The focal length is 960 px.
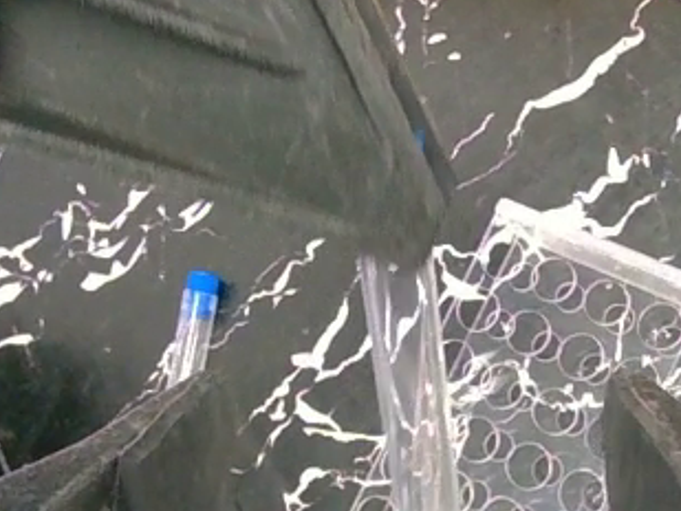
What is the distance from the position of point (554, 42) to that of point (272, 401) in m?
0.176

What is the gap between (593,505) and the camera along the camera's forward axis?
31.1 cm

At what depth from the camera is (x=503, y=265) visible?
1.136ft

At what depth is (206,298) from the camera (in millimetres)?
392

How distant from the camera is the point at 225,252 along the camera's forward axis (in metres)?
0.402

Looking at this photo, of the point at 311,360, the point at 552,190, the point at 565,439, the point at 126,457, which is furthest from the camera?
the point at 311,360

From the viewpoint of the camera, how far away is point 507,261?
13.62 inches

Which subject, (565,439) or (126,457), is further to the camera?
(565,439)

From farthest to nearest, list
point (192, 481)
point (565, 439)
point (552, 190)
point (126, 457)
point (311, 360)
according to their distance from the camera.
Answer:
1. point (311, 360)
2. point (552, 190)
3. point (565, 439)
4. point (192, 481)
5. point (126, 457)

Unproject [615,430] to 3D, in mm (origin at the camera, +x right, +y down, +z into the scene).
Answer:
(41, 26, 136)

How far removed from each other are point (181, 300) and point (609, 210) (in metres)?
0.179

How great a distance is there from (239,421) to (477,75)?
0.164 meters

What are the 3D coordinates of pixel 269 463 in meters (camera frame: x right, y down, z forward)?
(-0.026, 0.079, 0.368)

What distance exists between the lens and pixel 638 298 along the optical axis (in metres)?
0.321

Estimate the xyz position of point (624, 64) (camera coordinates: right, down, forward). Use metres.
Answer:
(0.106, -0.071, 0.345)

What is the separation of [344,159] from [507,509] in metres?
0.210

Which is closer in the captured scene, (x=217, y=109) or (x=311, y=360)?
(x=217, y=109)

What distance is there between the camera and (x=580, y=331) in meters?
0.327

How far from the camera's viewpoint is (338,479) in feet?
1.162

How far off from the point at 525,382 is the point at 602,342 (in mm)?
31

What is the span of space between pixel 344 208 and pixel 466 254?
209 mm

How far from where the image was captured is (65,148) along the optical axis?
0.141 metres

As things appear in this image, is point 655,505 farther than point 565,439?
No
